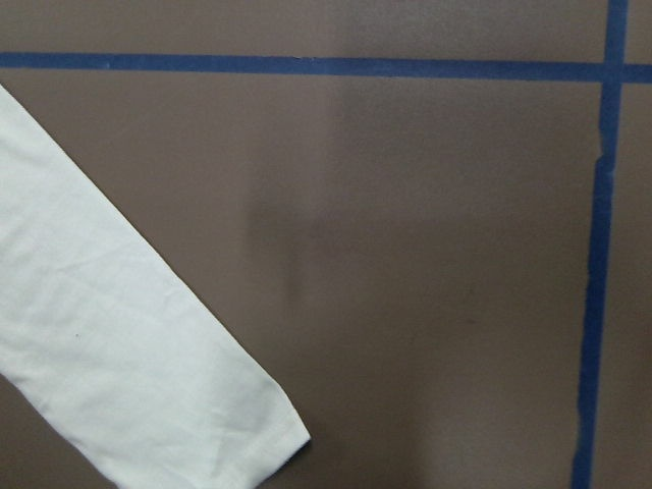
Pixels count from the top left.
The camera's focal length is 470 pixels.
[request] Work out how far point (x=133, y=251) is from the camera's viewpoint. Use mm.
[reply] about 285 millimetres
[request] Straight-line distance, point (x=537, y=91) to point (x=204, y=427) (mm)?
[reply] about 267 millimetres
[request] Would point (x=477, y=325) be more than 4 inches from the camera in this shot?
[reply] yes
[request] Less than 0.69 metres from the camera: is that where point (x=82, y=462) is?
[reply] yes
